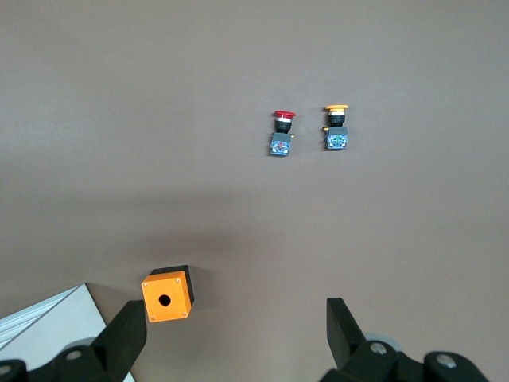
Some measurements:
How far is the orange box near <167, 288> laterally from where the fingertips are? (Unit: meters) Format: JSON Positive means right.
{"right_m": -0.144}

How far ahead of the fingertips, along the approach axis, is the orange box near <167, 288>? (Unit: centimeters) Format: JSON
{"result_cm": 36.9}

